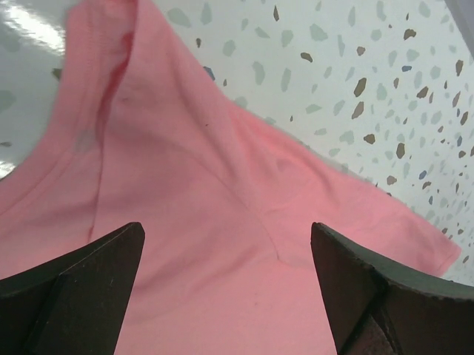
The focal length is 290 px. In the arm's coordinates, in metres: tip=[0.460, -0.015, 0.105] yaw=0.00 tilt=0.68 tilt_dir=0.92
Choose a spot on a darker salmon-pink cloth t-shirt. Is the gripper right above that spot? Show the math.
Darker salmon-pink cloth t-shirt: at (145, 144)
Where the gripper would land: (177, 177)
Gap right in the image ≈ -0.021 m
Gap up in the image ≈ 0.028 m
Image right, in the arm's axes = (cos(yaw), sin(yaw)) = (cos(0.00), sin(0.00)) = (1.000, 0.000)
Image up, in the arm's axes = (-sin(yaw), cos(yaw)) = (0.000, 1.000)
Move = gap right × image right + gap up × image up = -0.021 × (1.000, 0.000) + 0.028 × (0.000, 1.000) = (-0.021, 0.028) m
New position = tip + move = (0.460, -0.015) + (-0.021, 0.028) = (0.439, 0.013) m
Distance to move = √((-0.021)² + 0.028²) = 0.035 m
Lined up (within 0.02 m)? 0.035 ≥ 0.02, so no
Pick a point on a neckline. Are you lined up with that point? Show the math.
Neckline: at (32, 177)
Where the gripper would land: (177, 177)
Gap right in the image ≈ -0.094 m
Gap up in the image ≈ 0.012 m
Image right, in the arm's axes = (cos(yaw), sin(yaw)) = (cos(0.00), sin(0.00)) = (1.000, 0.000)
Image up, in the arm's axes = (-sin(yaw), cos(yaw)) = (0.000, 1.000)
Move = gap right × image right + gap up × image up = -0.094 × (1.000, 0.000) + 0.012 × (0.000, 1.000) = (-0.094, 0.012) m
New position = tip + move = (0.460, -0.015) + (-0.094, 0.012) = (0.366, -0.003) m
Distance to move = √((-0.094)² + 0.012²) = 0.095 m
Lined up (within 0.02 m)? 0.095 ≥ 0.02, so no
